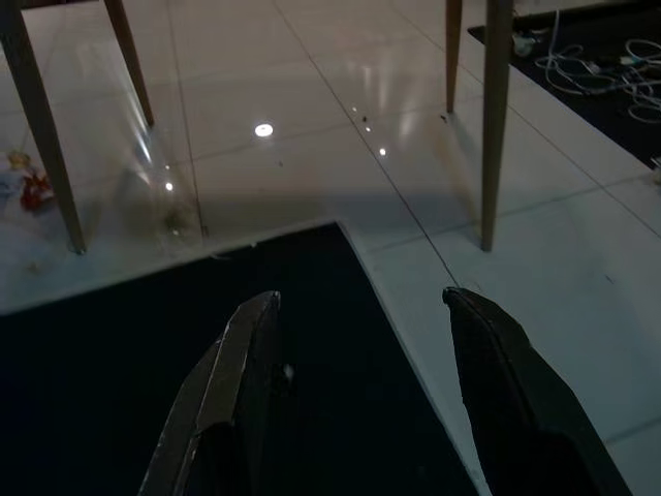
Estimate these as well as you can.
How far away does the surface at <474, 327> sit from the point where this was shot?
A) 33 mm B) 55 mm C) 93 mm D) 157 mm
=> C
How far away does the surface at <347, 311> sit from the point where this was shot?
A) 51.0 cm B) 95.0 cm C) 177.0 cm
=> B
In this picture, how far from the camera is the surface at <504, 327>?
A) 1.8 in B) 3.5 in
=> B
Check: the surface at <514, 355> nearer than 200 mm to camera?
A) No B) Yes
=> B
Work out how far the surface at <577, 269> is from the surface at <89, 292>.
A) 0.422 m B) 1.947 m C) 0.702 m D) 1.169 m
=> D
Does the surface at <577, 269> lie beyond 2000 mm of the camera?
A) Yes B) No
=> B
